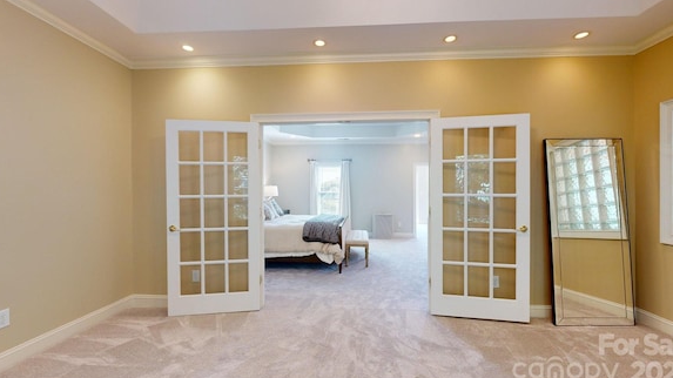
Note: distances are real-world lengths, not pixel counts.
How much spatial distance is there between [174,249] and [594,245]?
4.21 meters

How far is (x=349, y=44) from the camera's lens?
9.35 feet

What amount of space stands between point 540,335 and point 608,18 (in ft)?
8.98

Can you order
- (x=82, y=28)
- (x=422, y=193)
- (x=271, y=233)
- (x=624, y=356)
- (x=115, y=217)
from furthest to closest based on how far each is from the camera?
(x=422, y=193) → (x=271, y=233) → (x=115, y=217) → (x=82, y=28) → (x=624, y=356)

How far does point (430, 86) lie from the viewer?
3.03 m

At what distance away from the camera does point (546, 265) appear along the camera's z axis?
2.92 meters

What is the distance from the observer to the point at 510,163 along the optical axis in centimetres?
285

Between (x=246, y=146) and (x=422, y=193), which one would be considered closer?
(x=246, y=146)

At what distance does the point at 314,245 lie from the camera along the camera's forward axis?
4.68 metres

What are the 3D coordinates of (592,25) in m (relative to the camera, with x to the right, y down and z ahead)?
(2.20, -1.40, 2.47)

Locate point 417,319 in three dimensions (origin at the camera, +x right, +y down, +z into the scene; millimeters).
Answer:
(805, 1301, 2887)

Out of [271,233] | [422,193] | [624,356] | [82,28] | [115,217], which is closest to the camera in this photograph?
[624,356]

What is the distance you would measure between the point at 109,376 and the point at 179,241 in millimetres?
1245

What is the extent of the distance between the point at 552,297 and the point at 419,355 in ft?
5.20

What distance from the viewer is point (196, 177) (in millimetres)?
3130

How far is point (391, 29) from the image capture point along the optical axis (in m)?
2.59

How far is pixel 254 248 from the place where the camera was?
314 centimetres

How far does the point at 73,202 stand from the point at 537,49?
181 inches

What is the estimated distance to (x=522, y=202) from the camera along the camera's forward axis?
108 inches

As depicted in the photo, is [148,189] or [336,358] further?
[148,189]

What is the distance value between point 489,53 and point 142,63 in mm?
3665

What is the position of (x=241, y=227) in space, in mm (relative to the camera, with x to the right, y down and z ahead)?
(-1014, 408, 3159)

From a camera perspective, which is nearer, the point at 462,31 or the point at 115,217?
the point at 462,31
